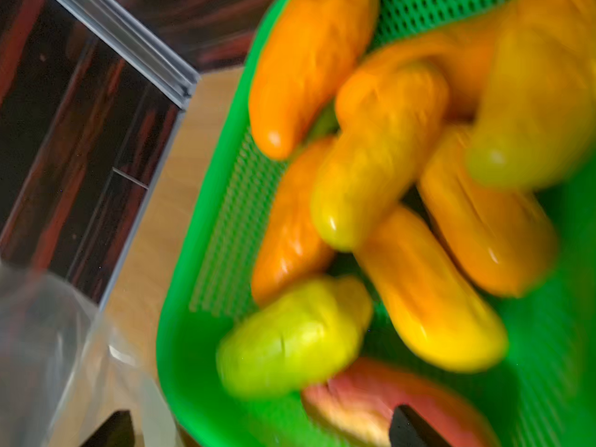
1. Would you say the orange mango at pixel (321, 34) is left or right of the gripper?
Right
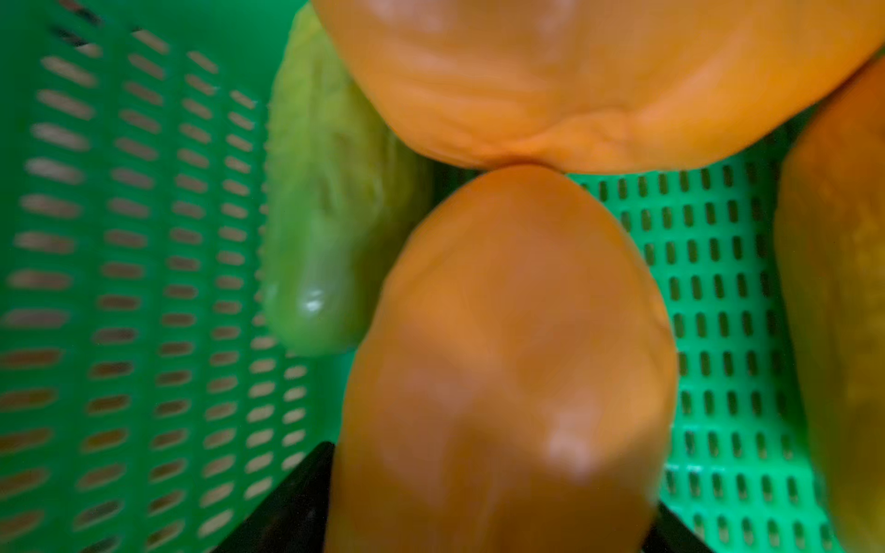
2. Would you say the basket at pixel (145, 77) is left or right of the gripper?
Left
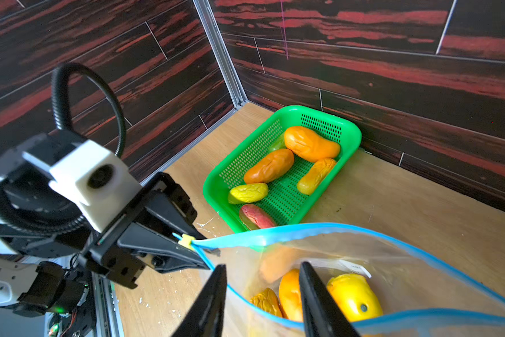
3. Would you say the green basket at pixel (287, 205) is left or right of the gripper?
Right
